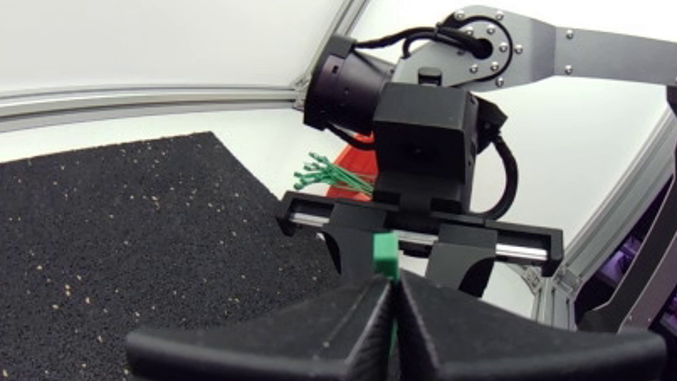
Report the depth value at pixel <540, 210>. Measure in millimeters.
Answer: 707 mm.
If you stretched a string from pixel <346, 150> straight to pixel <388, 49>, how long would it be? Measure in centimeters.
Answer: 38.0 cm.
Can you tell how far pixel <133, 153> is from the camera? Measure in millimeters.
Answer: 448 mm.
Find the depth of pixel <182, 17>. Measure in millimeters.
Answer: 540 mm.
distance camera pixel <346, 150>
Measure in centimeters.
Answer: 55.0 cm.
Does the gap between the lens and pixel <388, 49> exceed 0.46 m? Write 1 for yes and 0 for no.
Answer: 1
